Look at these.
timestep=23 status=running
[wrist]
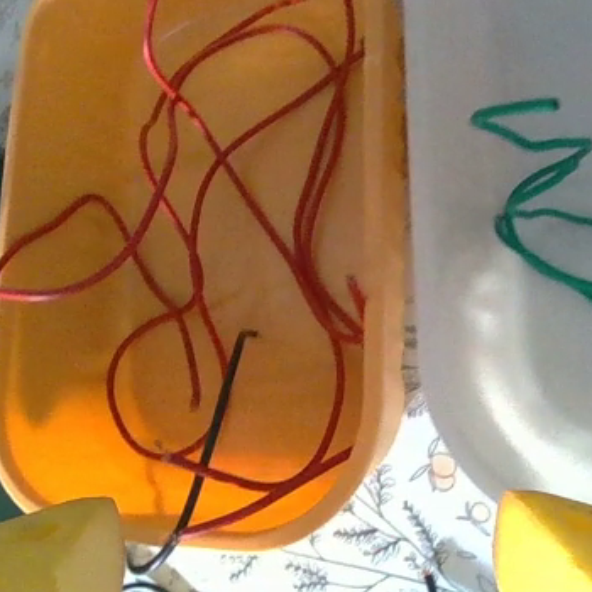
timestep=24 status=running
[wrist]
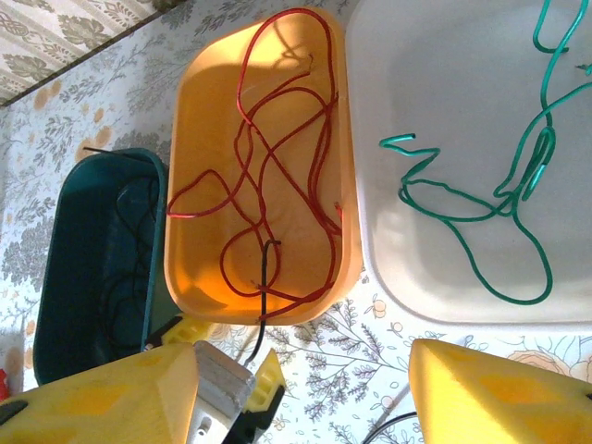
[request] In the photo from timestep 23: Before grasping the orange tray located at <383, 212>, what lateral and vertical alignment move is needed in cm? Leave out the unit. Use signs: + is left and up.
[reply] -2.4, 0.5
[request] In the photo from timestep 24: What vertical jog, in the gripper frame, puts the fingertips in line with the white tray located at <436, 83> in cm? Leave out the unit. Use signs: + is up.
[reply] 5.1
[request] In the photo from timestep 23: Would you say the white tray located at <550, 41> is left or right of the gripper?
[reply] right
